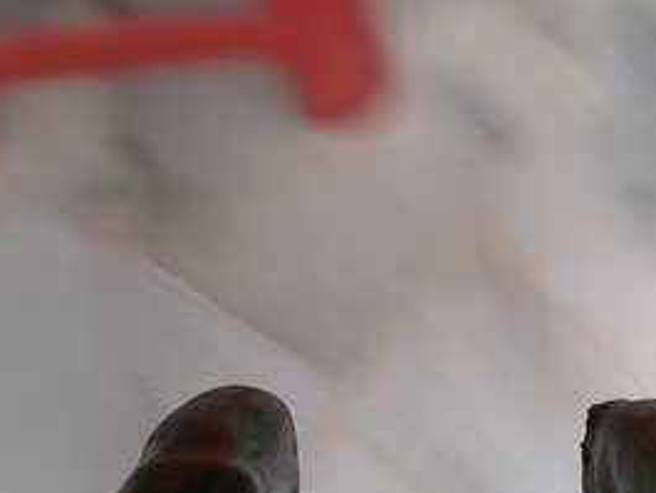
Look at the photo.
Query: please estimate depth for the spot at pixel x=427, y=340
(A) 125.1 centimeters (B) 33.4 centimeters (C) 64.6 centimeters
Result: C
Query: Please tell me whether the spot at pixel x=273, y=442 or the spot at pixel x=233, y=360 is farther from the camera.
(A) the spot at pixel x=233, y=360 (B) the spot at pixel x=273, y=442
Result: A
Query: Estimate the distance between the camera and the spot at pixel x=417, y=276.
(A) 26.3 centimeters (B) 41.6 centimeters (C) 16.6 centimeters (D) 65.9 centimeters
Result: D
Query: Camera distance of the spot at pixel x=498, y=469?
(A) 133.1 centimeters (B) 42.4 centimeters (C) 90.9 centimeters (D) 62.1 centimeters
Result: D
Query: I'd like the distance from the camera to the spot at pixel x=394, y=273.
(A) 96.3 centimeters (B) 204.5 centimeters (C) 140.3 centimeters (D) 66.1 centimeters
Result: D
